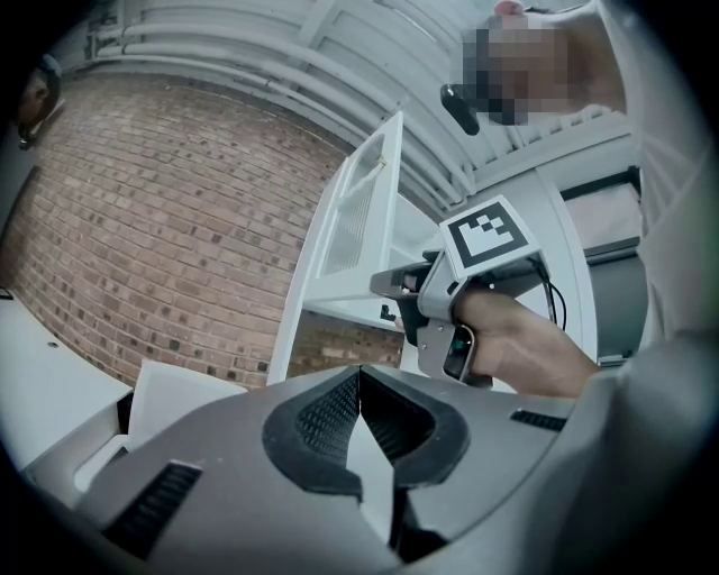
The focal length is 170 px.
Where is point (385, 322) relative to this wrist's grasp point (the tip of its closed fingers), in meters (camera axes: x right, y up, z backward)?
(0.096, -0.093, -0.520)

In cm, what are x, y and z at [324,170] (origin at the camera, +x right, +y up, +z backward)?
(-21.9, 72.8, -94.9)

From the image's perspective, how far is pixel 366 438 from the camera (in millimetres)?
564

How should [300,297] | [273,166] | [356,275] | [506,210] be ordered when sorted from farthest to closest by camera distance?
[273,166] > [300,297] > [356,275] > [506,210]

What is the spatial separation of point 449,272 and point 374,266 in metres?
0.14

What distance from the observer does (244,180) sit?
2.210ft

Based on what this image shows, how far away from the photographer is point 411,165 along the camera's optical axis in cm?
123.1

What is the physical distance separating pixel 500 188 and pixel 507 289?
1.91 meters

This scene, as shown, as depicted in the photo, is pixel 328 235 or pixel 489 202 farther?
pixel 328 235

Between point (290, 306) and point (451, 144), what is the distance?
1.93m

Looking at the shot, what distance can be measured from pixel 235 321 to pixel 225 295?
11.4 centimetres

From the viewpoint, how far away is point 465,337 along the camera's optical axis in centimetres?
12.3

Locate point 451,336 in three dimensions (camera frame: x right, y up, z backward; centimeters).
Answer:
(7.4, -4.2, -12.3)

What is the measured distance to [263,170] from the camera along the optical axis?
73.2 cm

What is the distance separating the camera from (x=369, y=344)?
0.94 meters

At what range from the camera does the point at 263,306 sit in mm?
673

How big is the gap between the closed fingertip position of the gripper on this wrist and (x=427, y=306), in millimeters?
63

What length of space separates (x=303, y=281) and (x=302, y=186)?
67.3 cm

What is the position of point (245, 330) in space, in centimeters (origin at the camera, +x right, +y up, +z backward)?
(-47.0, -19.3, -61.7)

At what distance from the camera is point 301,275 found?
0.54 meters

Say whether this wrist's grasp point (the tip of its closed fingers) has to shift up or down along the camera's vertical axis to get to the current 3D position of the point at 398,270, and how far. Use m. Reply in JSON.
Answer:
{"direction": "up", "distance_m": 0.069}

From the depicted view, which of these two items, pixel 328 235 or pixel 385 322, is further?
pixel 385 322

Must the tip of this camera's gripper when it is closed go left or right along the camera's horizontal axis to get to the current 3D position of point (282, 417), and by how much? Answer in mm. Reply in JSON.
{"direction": "left", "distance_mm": 37}

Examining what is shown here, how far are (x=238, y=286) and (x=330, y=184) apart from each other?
0.61 meters

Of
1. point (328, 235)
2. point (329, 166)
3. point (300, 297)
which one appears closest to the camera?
point (300, 297)

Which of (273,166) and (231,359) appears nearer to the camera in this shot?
(231,359)

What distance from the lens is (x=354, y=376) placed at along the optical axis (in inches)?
3.76
